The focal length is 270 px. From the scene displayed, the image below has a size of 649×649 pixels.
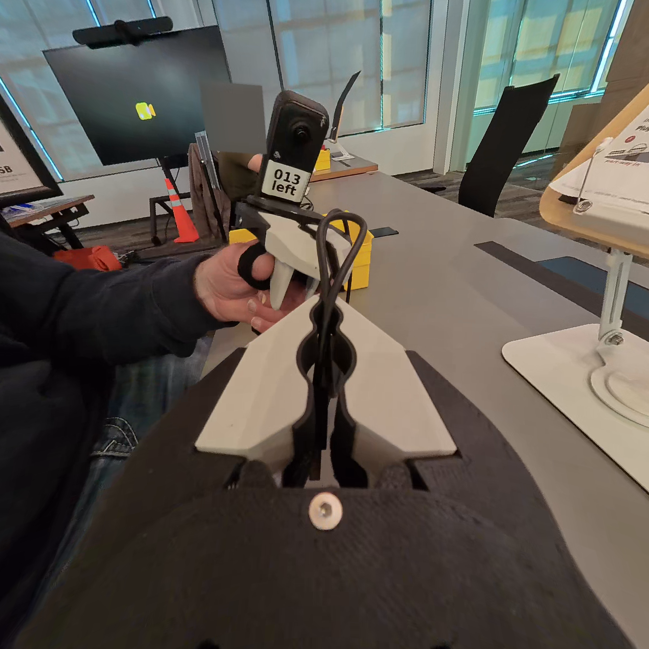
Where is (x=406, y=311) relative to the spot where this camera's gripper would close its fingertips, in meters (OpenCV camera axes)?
(0.138, -0.007, 0.309)

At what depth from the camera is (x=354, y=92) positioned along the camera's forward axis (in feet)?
13.957

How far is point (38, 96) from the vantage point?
374.2 centimetres

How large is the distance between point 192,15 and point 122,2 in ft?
2.919

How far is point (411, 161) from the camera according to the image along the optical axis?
481.0 centimetres

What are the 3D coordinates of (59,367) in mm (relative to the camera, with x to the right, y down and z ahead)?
(-316, 51, 325)

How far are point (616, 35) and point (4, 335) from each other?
6929 mm

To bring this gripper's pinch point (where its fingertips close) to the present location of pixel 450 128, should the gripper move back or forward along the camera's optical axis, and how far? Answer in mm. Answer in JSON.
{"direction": "forward", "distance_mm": 4192}

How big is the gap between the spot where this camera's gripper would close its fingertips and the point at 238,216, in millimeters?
111

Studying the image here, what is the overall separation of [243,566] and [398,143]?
224.05 inches

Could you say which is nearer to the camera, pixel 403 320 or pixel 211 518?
pixel 211 518

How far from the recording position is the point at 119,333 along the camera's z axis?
31.2 centimetres

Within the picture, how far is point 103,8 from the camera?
337.7cm

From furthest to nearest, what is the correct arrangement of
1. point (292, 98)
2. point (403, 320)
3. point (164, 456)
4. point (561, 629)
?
point (403, 320)
point (292, 98)
point (164, 456)
point (561, 629)

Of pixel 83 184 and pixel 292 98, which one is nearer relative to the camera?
pixel 292 98

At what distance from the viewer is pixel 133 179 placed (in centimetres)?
420.9

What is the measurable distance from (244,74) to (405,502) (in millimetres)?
5491

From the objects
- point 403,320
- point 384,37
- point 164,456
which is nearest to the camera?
point 164,456

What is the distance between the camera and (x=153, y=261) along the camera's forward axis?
9.815 feet

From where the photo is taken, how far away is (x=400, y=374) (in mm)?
85

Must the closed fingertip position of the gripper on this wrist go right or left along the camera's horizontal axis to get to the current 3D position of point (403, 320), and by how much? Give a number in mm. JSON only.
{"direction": "right", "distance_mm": 127}

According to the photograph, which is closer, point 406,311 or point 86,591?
point 86,591

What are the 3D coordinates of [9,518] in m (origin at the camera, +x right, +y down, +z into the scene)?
(-0.250, 0.154, 0.217)

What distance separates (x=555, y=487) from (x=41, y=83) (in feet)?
20.603

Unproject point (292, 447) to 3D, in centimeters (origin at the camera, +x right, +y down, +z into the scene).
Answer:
(-0.8, 3.2, 7.1)

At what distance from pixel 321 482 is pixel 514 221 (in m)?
0.810

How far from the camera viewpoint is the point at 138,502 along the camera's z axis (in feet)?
0.177
